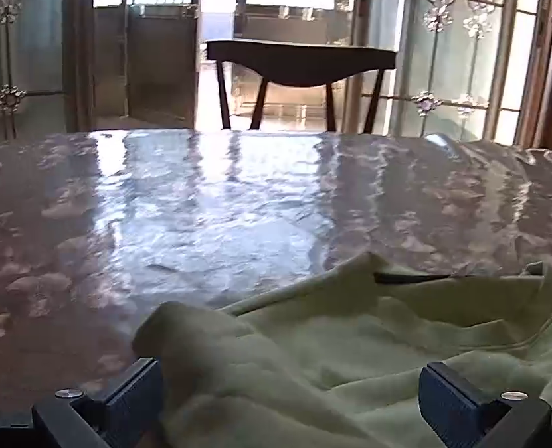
Measured from the camera, the point at (439, 101) is 2405 mm away.
The point at (450, 340) sits 303 mm from the camera.
The point at (438, 42) is more remote from the camera than the point at (499, 309) by 1950 mm.
Measured from the camera, the closer of the point at (487, 254) and the point at (426, 336) is the point at (426, 336).
